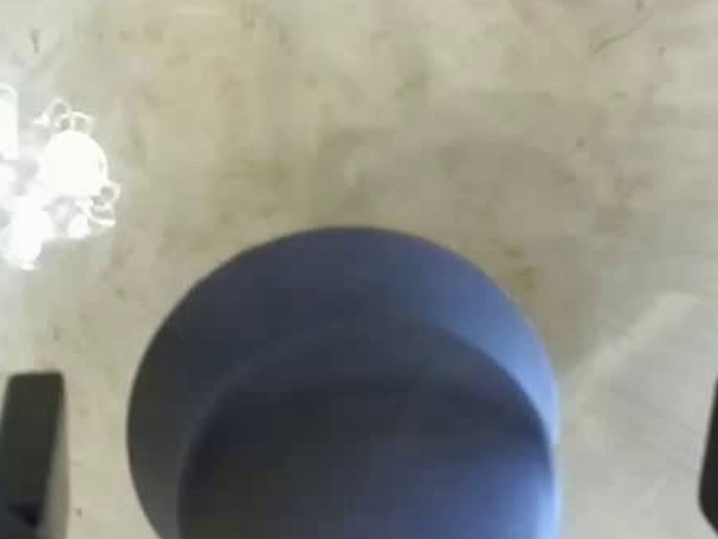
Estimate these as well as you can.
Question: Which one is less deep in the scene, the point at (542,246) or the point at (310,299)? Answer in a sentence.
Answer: In this photo, of the point at (542,246) and the point at (310,299), the one closer to the camera is the point at (310,299).

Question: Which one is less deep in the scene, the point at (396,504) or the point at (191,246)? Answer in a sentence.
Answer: In this photo, of the point at (396,504) and the point at (191,246), the one closer to the camera is the point at (396,504).

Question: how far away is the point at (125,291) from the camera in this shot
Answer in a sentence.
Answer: Looking through the camera, the point at (125,291) is about 27 cm away.

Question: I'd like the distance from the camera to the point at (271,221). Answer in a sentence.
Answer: From where the picture was taken, the point at (271,221) is about 28 cm away.

